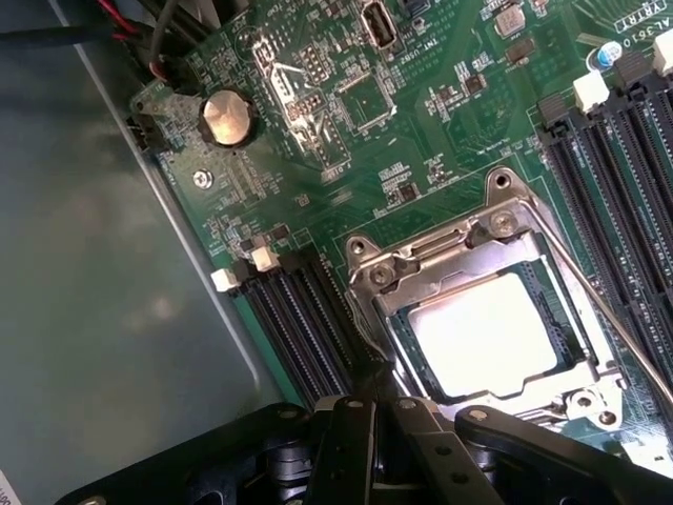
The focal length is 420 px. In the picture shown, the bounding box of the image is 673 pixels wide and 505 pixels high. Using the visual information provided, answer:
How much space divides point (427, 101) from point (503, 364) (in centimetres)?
9.6

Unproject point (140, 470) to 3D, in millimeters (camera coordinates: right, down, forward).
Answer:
(-38, 42, 80)

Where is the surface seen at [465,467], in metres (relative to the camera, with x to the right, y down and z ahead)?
(0.024, 0.039, 0.076)

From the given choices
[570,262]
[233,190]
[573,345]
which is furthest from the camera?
[233,190]

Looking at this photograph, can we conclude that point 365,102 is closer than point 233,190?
Yes

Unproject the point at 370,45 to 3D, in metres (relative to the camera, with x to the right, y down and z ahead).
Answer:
(0.012, -0.072, 0.140)

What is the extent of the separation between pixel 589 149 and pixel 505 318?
60 mm

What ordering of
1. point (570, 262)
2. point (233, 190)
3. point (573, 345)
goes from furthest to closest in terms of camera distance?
point (233, 190), point (573, 345), point (570, 262)

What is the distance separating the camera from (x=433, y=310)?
14.9cm

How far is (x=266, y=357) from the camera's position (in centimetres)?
18.1

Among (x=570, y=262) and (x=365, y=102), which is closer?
(x=570, y=262)

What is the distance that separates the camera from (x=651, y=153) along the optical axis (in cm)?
12.2

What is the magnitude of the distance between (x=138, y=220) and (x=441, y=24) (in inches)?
5.00

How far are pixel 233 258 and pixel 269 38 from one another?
0.086m

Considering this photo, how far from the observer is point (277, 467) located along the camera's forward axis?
0.319 ft

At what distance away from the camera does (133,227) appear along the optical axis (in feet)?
0.500

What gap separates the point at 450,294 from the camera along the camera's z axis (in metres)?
0.146

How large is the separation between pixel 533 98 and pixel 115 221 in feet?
0.482

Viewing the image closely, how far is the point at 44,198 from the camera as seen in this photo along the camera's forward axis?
125mm

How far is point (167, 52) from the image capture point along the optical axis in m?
0.155

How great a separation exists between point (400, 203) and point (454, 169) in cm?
2.2

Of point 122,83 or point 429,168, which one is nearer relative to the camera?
point 429,168

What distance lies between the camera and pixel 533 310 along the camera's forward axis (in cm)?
14.0
